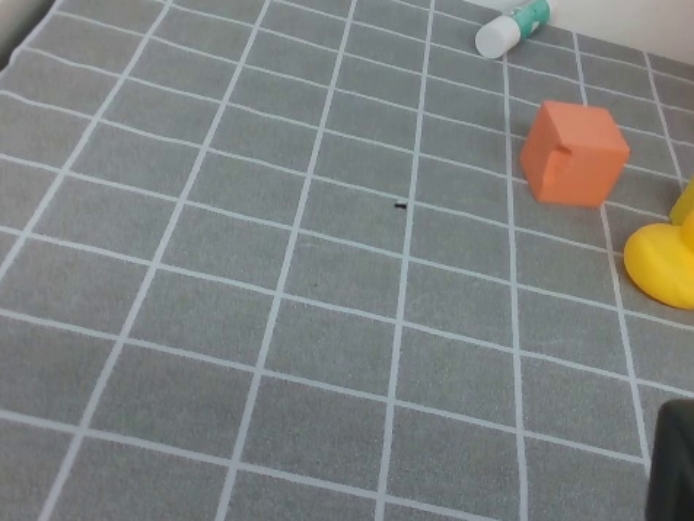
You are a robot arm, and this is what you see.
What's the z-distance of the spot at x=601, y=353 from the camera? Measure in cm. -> roughly 37.2 centimetres
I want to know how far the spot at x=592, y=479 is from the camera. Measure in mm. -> roughly 322 millimetres
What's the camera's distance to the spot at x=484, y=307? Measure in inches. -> roughly 14.9 inches
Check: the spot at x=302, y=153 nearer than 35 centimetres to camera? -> no
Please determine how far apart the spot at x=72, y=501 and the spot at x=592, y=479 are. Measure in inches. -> roughly 7.1 inches
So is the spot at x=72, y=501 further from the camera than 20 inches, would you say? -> no
